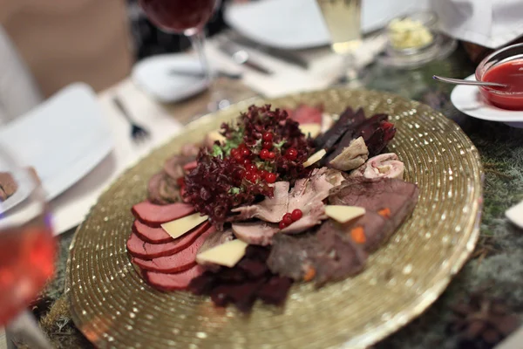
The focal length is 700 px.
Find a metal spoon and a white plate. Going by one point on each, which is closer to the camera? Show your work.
Metal spoon: at (469, 82), depth ≈ 74.7 cm
White plate: at (166, 80), depth ≈ 112.7 cm
Comparison: 74.7 < 112.7
Answer: metal spoon
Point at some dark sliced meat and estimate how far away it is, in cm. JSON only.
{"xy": [378, 196], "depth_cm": 68.2}
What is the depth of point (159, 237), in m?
0.732
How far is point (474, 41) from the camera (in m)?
0.860
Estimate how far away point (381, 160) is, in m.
0.736
